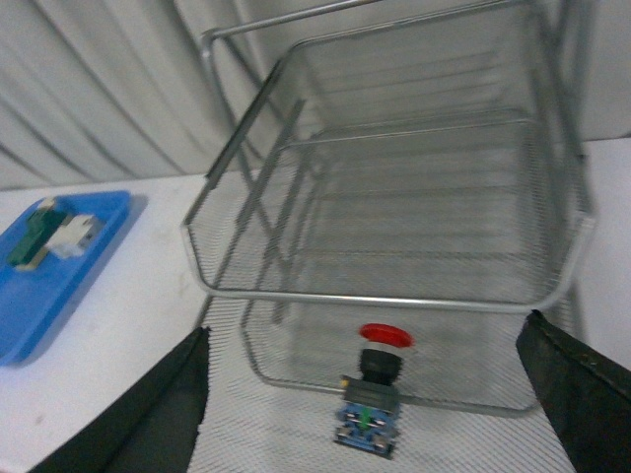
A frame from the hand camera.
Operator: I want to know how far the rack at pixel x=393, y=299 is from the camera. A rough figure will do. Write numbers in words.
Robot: Twenty-four centimetres
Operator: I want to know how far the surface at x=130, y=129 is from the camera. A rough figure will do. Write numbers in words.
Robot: Sixty-one centimetres
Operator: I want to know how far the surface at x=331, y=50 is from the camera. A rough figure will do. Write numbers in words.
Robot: Forty-four centimetres
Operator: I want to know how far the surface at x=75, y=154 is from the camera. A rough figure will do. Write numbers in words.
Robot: Sixty-eight centimetres
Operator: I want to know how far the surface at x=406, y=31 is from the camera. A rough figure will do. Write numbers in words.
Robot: Forty centimetres
